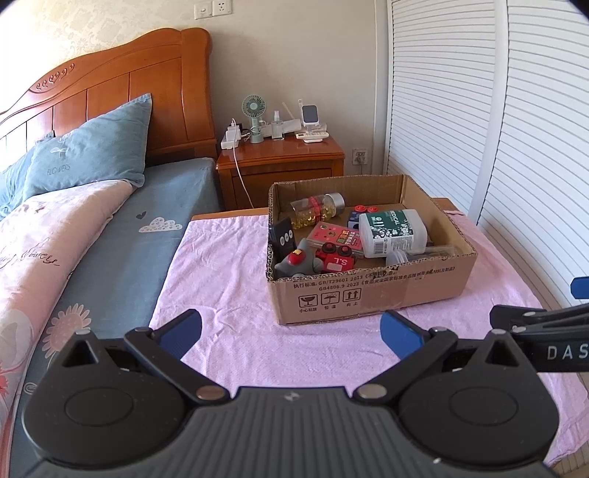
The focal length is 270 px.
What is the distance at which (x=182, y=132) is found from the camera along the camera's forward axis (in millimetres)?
1036

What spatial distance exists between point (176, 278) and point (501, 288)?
50.4cm

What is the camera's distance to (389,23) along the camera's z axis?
91.8 cm

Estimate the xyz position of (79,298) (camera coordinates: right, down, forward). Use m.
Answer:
(-0.478, 0.115, 0.475)

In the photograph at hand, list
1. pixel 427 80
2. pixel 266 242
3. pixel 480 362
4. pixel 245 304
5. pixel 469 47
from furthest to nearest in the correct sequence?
pixel 427 80 > pixel 469 47 > pixel 266 242 > pixel 245 304 > pixel 480 362

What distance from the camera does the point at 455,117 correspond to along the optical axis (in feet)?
2.338

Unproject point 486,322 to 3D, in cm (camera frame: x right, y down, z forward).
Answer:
(25.9, 10.0, 28.7)

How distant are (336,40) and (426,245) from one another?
1176 millimetres

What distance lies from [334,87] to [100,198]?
112.4cm

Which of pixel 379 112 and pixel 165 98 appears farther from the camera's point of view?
pixel 379 112

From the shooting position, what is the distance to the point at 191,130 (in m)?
1.038

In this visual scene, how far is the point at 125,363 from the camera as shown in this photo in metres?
0.079

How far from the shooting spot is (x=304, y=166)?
0.995 meters

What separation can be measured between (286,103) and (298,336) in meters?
1.189

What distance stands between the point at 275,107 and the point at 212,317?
114.7cm

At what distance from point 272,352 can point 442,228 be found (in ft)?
0.964

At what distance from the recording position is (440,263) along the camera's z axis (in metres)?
0.280

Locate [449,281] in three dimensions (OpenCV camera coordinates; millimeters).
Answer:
(194, 42, 297)

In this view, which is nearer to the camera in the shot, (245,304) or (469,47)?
(245,304)

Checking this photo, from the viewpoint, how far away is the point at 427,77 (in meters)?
0.807

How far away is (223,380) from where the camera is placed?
0.268 meters

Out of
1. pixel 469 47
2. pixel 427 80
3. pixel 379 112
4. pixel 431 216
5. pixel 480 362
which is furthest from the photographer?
pixel 379 112
